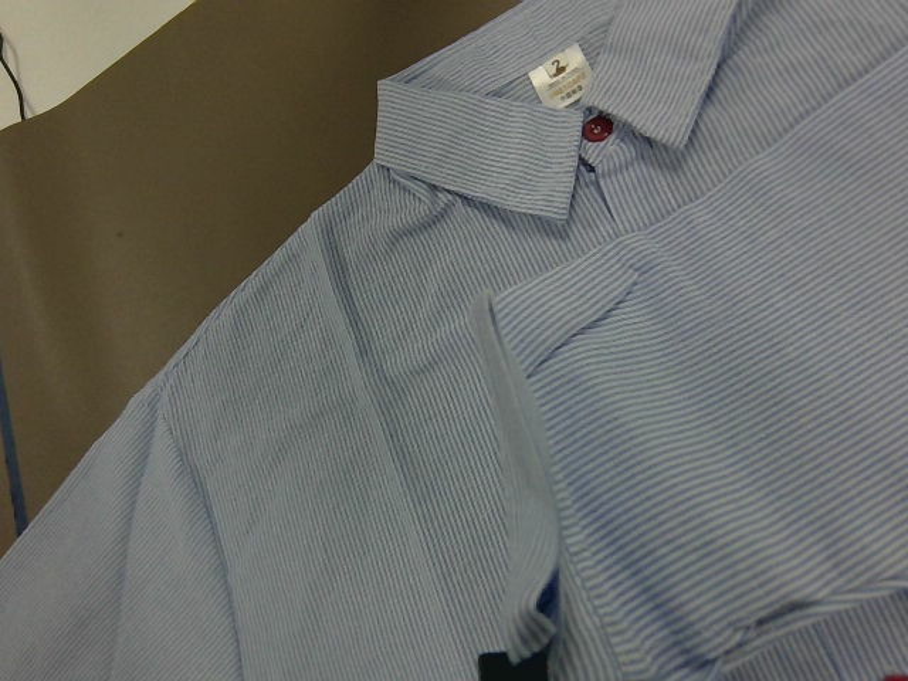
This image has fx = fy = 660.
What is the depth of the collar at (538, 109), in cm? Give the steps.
True size: about 15.6 cm
Endpoints: (379, 109), (698, 109)
Size in the image = 698 - 379 = 319 px
Distance = focal length * true size / size in the image = 660 * 15.6 / 319 = 32.3 cm
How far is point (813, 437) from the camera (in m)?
0.238
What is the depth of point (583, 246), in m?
0.286
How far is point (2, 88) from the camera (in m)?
0.650
